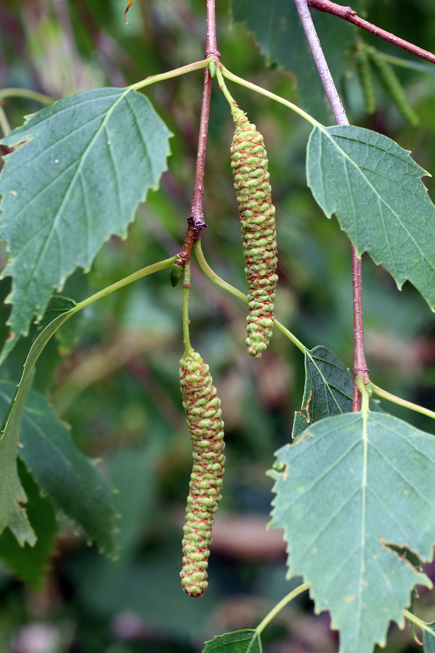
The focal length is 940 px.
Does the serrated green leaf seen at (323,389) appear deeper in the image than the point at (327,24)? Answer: no
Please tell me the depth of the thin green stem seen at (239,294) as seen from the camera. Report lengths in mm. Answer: 112 mm
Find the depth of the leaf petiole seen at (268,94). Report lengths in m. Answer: 0.110 m
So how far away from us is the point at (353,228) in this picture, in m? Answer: 0.108 m
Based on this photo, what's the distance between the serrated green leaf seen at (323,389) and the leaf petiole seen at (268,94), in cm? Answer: 3.6 cm
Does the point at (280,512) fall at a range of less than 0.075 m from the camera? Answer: no
